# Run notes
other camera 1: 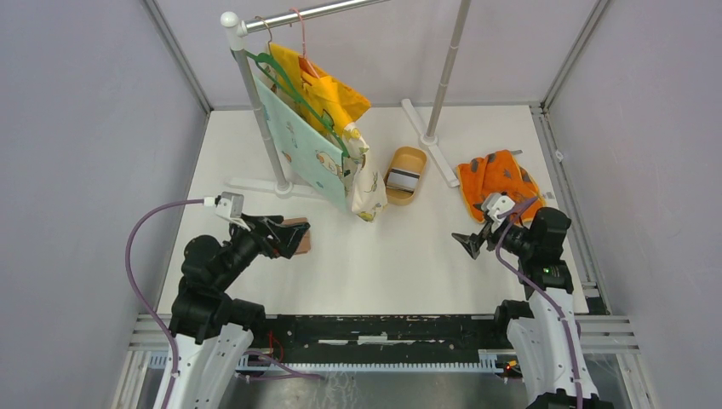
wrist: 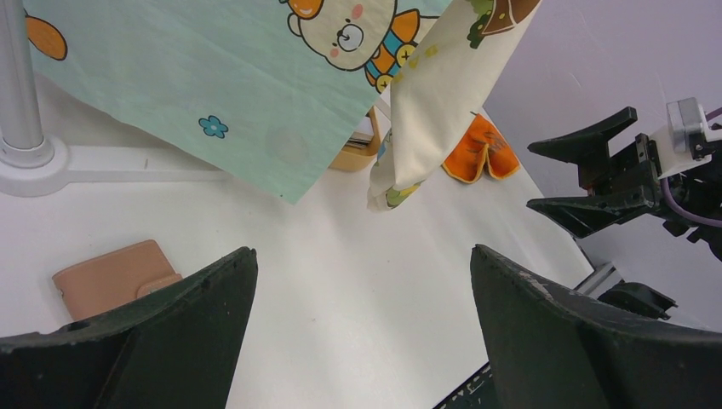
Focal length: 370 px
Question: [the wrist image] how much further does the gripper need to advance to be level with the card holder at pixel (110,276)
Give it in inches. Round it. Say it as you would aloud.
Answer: Three inches.

